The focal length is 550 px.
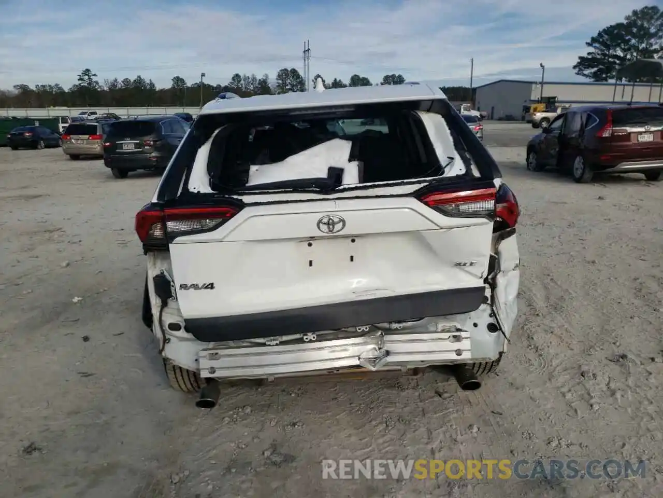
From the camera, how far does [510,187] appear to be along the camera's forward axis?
1147 centimetres

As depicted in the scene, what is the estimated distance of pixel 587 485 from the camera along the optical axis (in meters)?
2.65

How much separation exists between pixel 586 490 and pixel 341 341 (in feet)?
4.46

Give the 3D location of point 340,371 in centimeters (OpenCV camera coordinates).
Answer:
(5, 64, 290)

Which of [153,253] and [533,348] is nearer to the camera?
[153,253]

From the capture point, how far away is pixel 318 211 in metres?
2.65

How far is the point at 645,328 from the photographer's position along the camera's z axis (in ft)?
14.1

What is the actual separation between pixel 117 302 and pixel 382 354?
343cm

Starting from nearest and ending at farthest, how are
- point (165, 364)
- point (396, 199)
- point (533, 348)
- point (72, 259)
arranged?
point (396, 199)
point (165, 364)
point (533, 348)
point (72, 259)

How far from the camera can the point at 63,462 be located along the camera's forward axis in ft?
9.70

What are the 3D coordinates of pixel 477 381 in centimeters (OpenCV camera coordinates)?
(84, 76, 316)

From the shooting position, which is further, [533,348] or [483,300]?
[533,348]

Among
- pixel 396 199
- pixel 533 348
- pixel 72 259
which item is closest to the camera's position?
pixel 396 199

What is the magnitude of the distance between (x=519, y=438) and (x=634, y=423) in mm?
686

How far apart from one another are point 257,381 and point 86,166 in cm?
1915

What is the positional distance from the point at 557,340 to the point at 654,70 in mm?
64536

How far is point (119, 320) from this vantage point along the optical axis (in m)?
4.91

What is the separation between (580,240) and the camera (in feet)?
22.9

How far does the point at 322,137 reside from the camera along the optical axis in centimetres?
418

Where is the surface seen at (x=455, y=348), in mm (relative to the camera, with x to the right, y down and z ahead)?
(647, 517, 2871)

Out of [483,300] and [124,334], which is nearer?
[483,300]

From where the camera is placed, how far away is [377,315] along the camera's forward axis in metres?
2.83

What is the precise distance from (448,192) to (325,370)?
3.59ft
